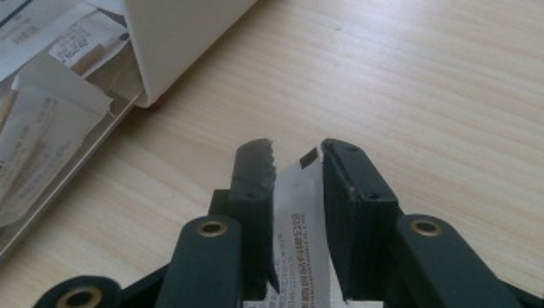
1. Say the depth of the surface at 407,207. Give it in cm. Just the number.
15.1
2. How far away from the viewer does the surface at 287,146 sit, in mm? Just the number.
164
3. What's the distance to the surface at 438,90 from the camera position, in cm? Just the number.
19.3
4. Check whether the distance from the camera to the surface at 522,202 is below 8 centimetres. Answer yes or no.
no
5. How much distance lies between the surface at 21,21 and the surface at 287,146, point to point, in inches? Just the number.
4.3
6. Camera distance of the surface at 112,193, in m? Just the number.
0.144
